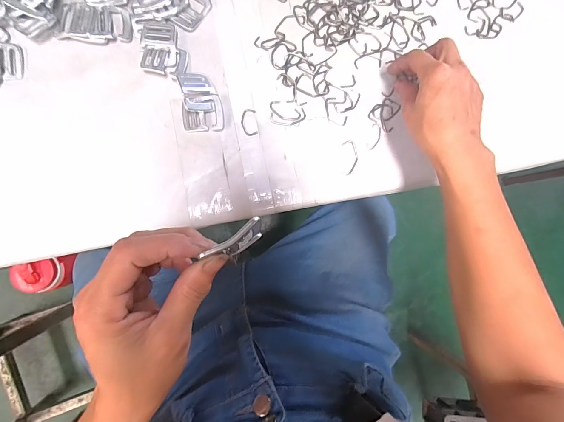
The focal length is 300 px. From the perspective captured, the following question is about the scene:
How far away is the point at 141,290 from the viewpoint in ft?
0.659

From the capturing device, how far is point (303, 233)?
520 millimetres

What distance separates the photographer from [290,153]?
0.342 m

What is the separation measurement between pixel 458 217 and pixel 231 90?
263 mm

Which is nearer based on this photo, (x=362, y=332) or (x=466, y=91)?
(x=466, y=91)

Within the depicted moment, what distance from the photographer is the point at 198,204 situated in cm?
32.4

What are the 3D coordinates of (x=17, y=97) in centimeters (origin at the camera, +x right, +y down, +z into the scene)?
(-27.8, -12.0, 32.0)

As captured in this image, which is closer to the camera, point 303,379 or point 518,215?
point 303,379

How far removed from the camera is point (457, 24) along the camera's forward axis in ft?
1.221

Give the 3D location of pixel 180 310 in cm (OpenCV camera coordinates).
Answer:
(-5.8, 5.7, 17.2)

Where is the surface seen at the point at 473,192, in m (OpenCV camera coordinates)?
(0.164, -0.015, 0.261)

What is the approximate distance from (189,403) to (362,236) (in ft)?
1.101

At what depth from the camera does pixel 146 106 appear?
13.00 inches

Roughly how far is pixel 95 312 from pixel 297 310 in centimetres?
28.4

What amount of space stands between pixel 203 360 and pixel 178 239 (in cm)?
22.6

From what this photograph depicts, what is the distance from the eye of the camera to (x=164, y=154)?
0.328 meters

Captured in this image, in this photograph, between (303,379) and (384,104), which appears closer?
(303,379)

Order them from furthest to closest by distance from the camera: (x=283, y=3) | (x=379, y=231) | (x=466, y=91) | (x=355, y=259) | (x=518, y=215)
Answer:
(x=518, y=215) > (x=379, y=231) > (x=355, y=259) > (x=283, y=3) > (x=466, y=91)

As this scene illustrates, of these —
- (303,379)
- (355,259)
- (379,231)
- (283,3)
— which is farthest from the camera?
(379,231)

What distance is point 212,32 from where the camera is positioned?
34.1 centimetres

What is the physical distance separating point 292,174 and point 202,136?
106 millimetres

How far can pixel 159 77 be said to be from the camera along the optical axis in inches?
13.02

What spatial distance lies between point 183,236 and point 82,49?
0.291 metres
